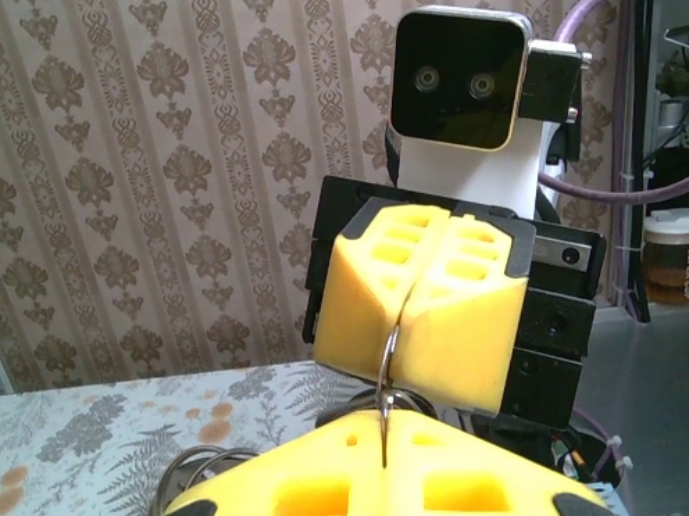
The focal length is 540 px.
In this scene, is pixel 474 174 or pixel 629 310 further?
pixel 629 310

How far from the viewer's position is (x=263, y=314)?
0.860 m

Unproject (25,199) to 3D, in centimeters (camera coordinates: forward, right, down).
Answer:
(79.0, -45.5, -8.5)

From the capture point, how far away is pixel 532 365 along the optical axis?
0.175 meters

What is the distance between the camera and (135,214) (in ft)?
2.614

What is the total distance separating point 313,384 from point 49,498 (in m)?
0.332

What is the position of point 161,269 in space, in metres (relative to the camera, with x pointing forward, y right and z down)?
(0.832, -0.275, 0.017)

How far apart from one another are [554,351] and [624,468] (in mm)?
467

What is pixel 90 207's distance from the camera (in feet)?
2.605

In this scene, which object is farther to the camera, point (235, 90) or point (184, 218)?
point (184, 218)

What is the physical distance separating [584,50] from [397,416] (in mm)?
747

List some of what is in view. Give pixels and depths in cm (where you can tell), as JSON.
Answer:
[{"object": "keyring", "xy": [386, 371]}, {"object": "jar", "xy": [674, 254], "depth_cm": 76.3}]

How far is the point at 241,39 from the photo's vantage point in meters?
0.695

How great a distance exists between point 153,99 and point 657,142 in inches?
27.33

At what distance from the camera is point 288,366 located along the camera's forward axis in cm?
81.0

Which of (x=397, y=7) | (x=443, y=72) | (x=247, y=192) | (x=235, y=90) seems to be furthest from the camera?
(x=247, y=192)

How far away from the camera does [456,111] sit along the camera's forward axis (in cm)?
17.7

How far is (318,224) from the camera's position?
195 millimetres
